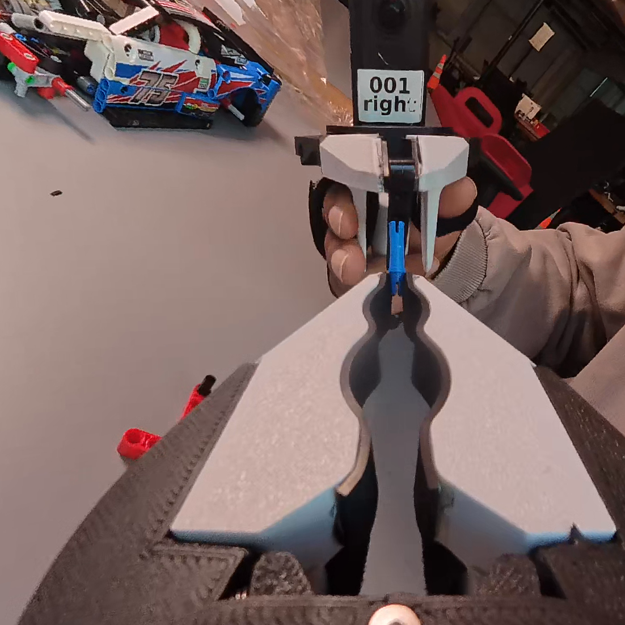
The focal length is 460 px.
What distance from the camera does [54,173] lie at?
0.901ft

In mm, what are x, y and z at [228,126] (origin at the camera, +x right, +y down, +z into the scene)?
(-68, -166, 438)

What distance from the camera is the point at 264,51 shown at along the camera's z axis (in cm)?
49.8

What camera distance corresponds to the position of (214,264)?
28.9 centimetres

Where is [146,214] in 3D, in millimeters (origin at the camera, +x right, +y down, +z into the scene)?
(-91, -56, 290)

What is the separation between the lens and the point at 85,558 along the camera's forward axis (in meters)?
0.067

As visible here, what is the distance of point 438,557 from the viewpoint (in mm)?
206

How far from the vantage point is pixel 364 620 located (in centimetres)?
5.0

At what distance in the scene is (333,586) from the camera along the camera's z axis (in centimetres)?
18.2

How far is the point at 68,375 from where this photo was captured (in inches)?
7.72

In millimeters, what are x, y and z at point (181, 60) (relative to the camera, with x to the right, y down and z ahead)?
(-88, -181, 359)

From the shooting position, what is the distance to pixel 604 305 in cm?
36.2
